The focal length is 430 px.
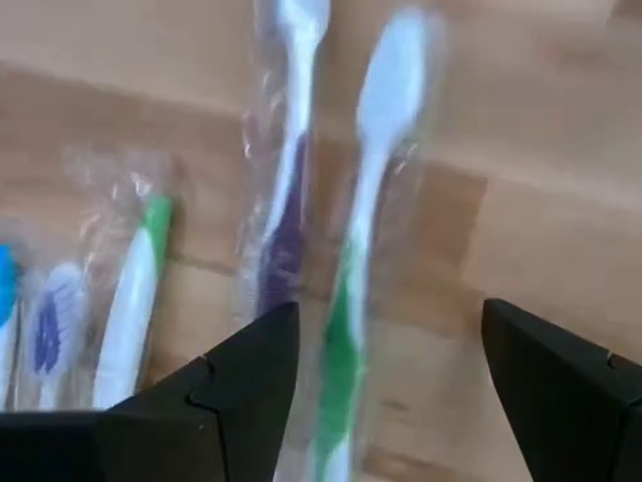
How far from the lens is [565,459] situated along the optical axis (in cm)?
6.9

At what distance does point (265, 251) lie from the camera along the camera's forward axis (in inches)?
4.88

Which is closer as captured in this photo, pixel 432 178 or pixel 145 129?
pixel 432 178

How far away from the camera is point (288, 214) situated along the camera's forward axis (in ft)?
0.400

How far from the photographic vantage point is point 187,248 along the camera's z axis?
0.428 feet

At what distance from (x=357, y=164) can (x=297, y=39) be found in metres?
0.037

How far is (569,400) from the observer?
0.067 metres

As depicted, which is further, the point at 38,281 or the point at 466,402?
the point at 38,281

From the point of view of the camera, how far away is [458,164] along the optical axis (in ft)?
0.361

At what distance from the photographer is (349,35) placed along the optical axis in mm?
115

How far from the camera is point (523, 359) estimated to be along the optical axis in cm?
8.2

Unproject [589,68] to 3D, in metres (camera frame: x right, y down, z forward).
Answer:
(0.066, -0.042, 0.101)

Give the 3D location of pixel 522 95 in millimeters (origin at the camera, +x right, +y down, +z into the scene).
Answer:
(51, -37, 105)

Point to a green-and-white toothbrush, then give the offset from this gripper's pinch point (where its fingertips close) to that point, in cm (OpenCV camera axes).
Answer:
(352, 308), offset (-1.1, 0.0, 1.0)

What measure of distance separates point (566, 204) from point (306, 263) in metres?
0.069

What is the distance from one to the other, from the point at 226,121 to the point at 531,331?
0.314ft

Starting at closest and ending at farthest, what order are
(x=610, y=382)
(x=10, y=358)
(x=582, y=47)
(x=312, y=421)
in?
(x=610, y=382) → (x=582, y=47) → (x=312, y=421) → (x=10, y=358)

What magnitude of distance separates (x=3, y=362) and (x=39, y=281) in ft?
0.089
